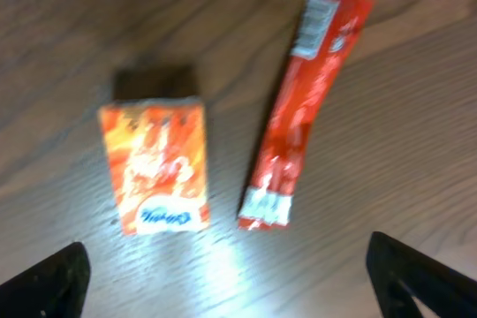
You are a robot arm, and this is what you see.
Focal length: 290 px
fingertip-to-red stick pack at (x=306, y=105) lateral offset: right 2 inches
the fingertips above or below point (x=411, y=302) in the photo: above
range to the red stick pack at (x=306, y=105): 7 inches
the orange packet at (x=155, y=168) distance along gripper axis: 2 inches
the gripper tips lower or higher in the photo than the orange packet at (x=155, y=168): lower
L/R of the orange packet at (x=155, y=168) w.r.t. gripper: left
